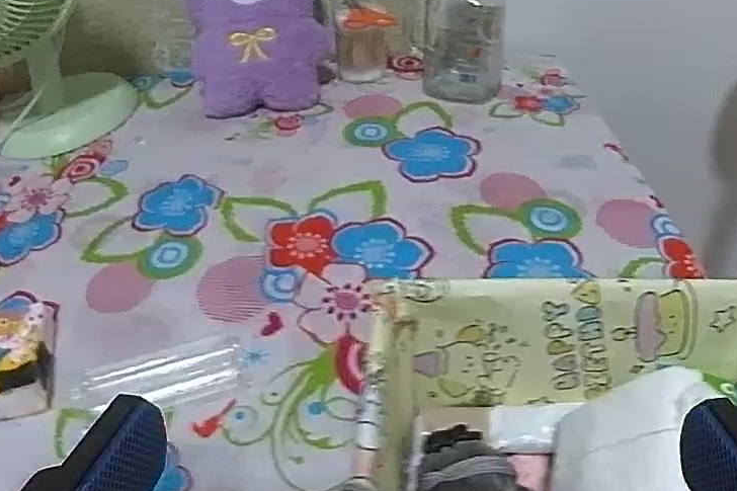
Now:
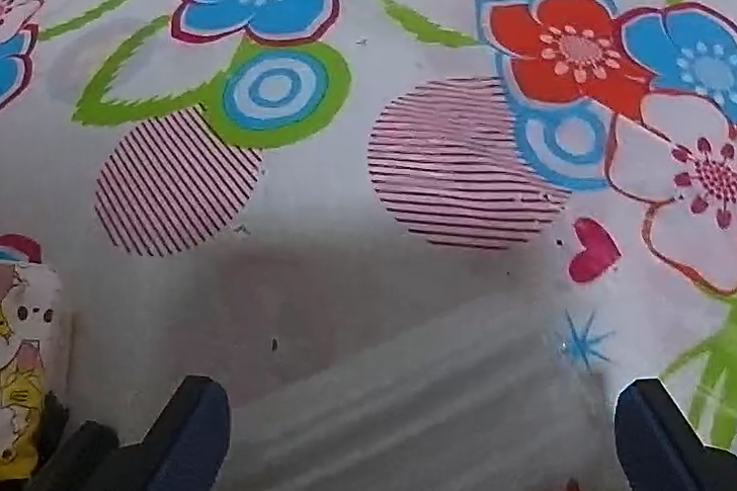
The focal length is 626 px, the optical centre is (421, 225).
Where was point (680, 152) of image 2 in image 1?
[332, 289]
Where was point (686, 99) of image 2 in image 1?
[349, 266]
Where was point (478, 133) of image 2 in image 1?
[244, 279]
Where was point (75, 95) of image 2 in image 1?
[82, 248]
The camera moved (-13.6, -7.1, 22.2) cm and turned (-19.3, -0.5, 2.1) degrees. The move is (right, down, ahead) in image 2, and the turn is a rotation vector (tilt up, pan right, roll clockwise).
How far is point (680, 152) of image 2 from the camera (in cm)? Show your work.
Same point in image 1: (332, 289)
Lens distortion: too large to triangulate
Depth ≈ 17.8 cm
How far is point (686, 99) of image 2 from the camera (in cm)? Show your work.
Same point in image 1: (349, 266)
Lens distortion: too large to triangulate
Depth ≈ 19.3 cm
